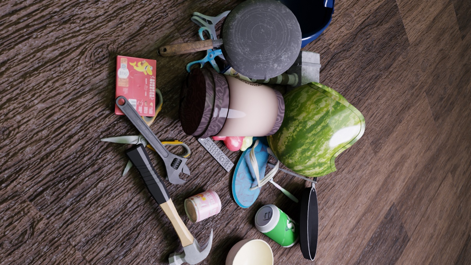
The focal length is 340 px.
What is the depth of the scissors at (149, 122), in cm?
81.8
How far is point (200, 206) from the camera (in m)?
0.848
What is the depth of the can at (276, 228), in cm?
102.6
